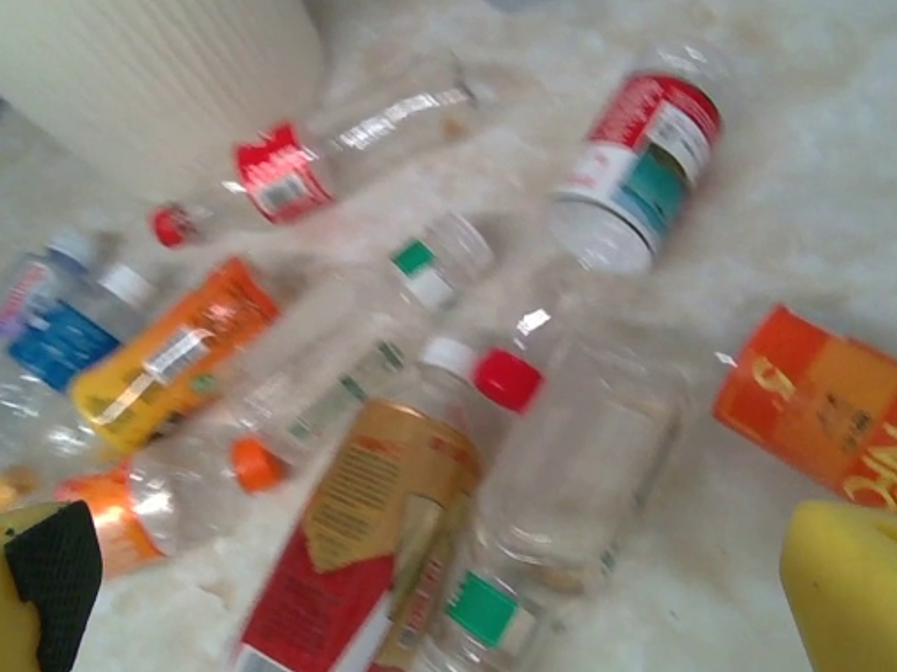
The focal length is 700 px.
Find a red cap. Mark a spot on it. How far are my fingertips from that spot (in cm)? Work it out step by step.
Where the fingertips would meet: pixel (440, 536), depth ≈ 9.3 cm
Red cap: pixel (508, 379), depth ≈ 32.7 cm
Ahead = object depth − fingertip depth = 32.7 − 9.3 = 23.4 cm
Right of the fingertips ≈ 3.4 cm
Down from the fingertips ≈ 1.5 cm
Total distance = √(ahead² + right² + down²) = √(23.4² + 3.4² + 1.5²) = 23.7 cm
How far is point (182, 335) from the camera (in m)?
0.398
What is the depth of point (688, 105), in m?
0.360
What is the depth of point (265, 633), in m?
0.279
